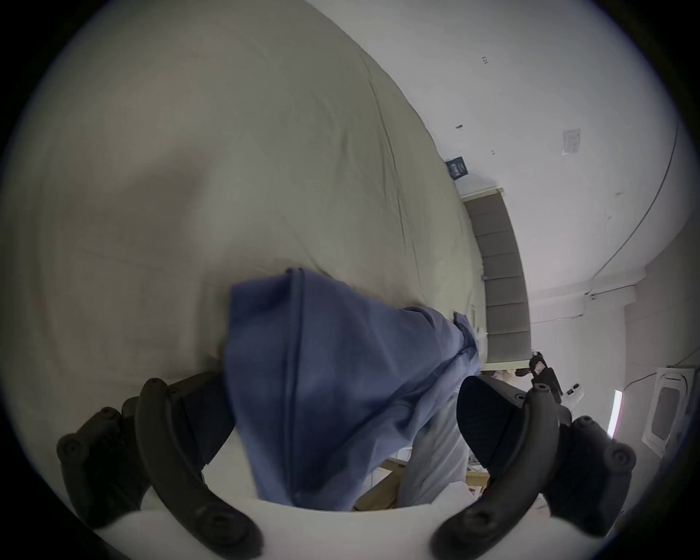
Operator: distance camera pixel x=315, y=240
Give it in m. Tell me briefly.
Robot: Depth: 0.142 m.
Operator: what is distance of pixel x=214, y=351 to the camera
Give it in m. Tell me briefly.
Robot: 0.079 m or so.
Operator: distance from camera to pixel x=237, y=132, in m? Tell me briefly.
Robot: About 0.099 m from the camera.
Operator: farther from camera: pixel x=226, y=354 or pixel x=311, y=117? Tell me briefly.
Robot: The more distant is pixel x=311, y=117.
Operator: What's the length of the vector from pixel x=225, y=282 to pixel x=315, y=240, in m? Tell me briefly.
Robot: Estimated: 0.070 m.
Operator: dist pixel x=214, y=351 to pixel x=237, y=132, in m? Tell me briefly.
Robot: My estimate is 0.131 m.
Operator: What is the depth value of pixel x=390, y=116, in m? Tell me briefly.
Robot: Roughly 0.346 m.
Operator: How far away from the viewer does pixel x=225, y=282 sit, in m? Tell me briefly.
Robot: 0.091 m from the camera.
